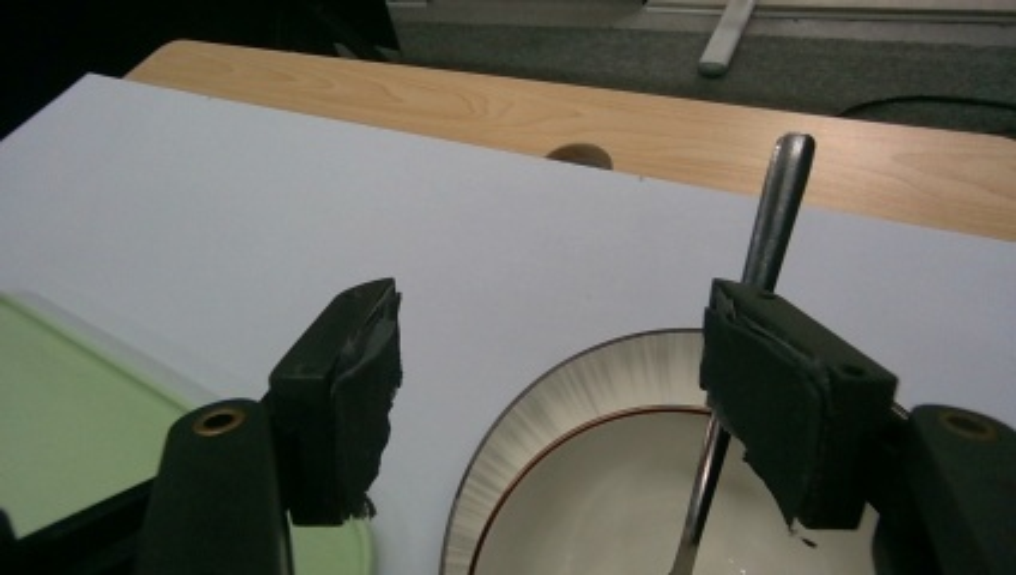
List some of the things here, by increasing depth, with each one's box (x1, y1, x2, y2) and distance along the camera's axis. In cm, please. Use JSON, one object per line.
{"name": "white bowl", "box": [441, 331, 875, 575], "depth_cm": 17.0}
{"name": "light green plastic tray", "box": [0, 295, 374, 575], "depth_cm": 29.1}

